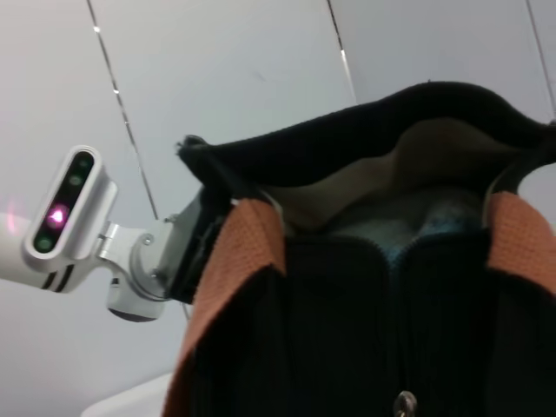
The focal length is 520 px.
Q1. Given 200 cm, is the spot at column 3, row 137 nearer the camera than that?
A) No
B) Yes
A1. B)

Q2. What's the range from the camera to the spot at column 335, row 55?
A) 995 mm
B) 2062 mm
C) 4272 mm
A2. A)

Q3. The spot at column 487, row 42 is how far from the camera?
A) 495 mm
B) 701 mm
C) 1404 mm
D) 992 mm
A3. B)

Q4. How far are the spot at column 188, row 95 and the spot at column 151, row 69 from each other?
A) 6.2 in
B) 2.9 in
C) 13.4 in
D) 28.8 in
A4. B)

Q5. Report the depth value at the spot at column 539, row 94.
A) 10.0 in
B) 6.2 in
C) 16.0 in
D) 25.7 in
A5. D)

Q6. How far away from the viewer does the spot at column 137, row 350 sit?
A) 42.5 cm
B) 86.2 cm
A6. B)

